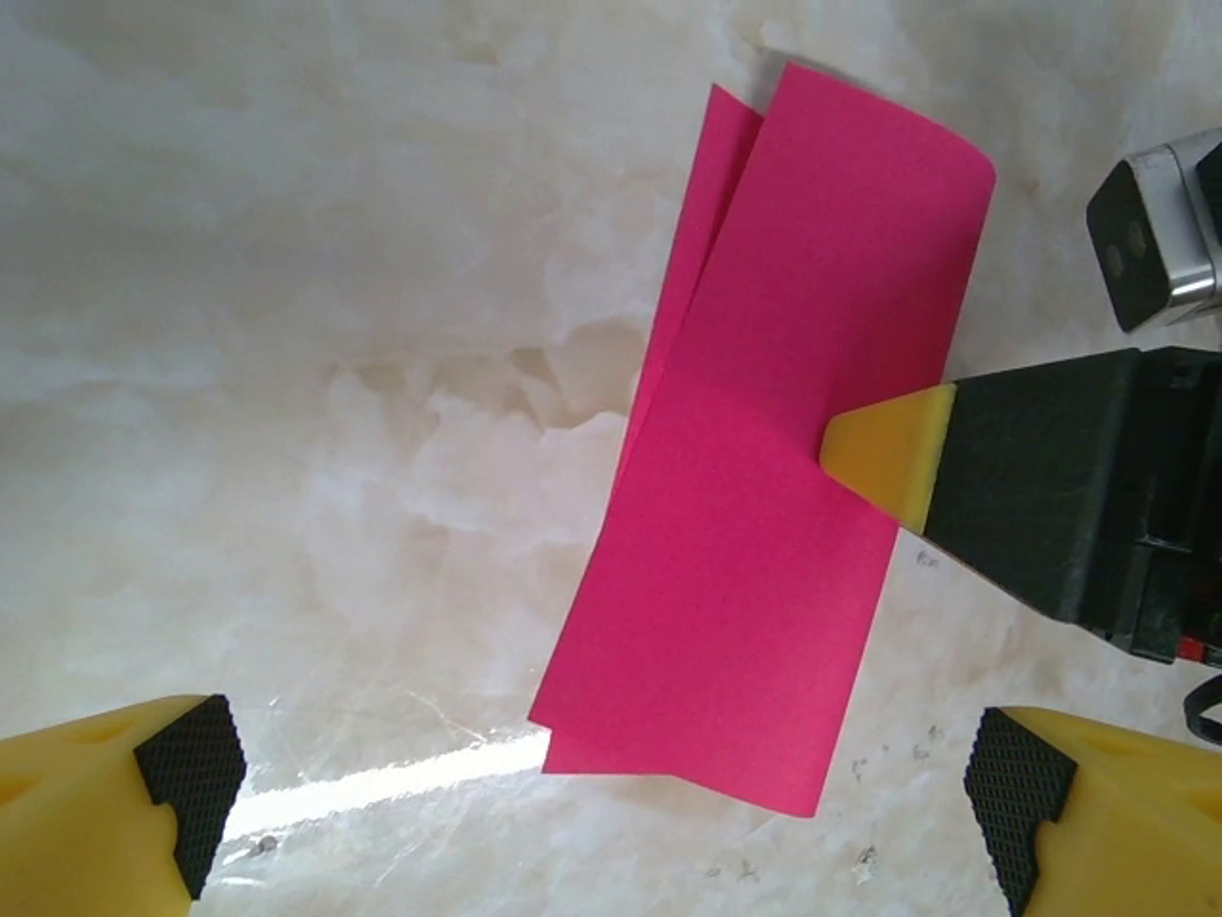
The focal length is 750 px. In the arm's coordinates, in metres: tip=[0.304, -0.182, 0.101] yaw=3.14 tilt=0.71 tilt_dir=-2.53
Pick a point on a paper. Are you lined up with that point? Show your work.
Paper: pixel (711, 648)
Spot straight below the gripper: (375, 596)
Error right in the image ≈ 0.087 m
Error up in the image ≈ -0.023 m
Image right, in the arm's axes = (cos(yaw), sin(yaw)) = (cos(3.14), sin(3.14)) = (-1.000, 0.002)
Image up, in the arm's axes = (-sin(yaw), cos(yaw)) = (-0.002, -1.000)
Move = error right × image right + error up × image up = 0.087 × (-1.000, 0.002) + (-0.023) × (-0.002, -1.000) = (-0.087, 0.023) m
Goal = tip + move = (0.304, -0.182) + (-0.087, 0.023) = (0.217, -0.159) m
Distance to move = √((-0.087)² + 0.023²) = 0.090 m
Lined up (within 0.02 m)? 0.090 ≥ 0.02, so no
